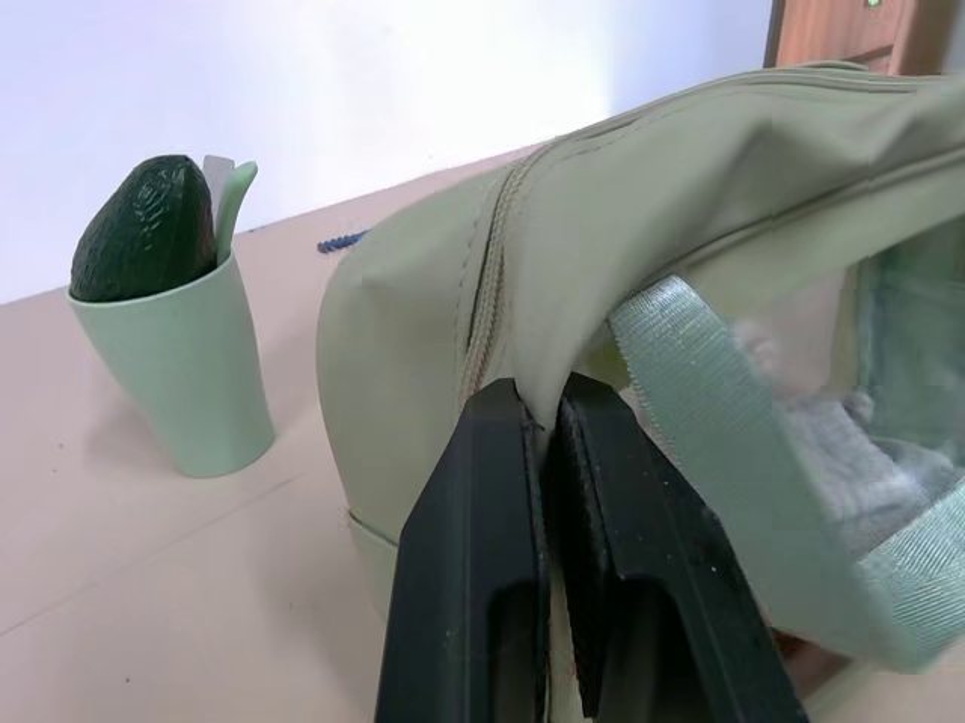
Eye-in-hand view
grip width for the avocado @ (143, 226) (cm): 5.3
